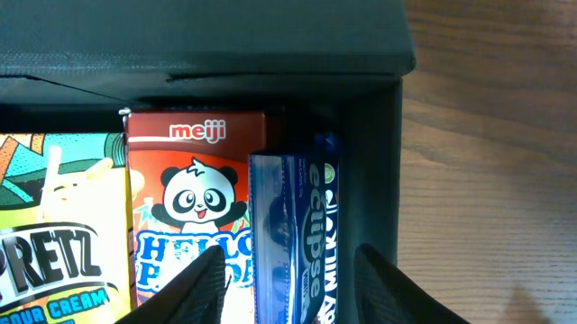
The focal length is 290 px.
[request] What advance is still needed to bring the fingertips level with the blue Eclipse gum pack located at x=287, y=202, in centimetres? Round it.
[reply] 2 cm
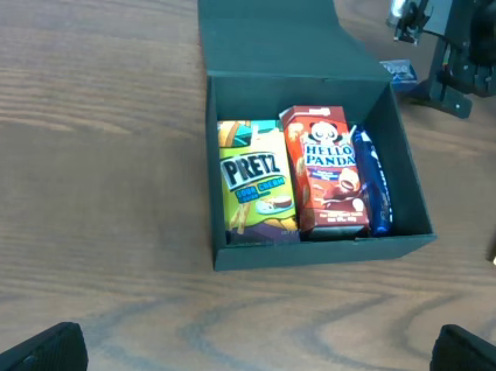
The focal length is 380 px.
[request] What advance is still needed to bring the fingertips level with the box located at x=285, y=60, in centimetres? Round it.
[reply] 37 cm
